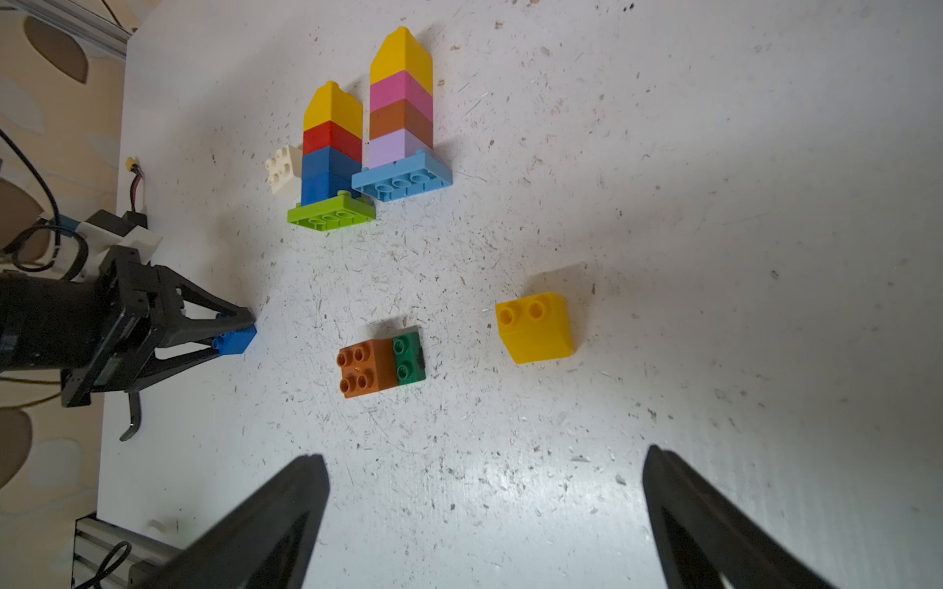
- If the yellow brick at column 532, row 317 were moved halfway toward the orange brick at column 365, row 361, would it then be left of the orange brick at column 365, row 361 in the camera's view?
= no
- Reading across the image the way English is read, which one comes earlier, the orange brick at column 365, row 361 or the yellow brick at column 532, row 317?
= the orange brick
